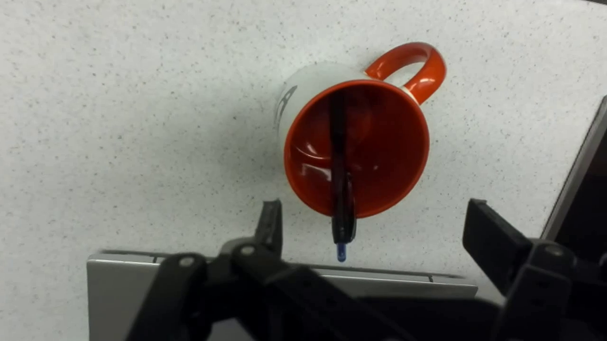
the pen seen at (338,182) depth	20.8 centimeters
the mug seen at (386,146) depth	24.0 centimeters
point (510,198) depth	33.5 centimeters
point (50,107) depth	25.4 centimeters
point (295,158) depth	23.0 centimeters
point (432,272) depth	35.7 centimeters
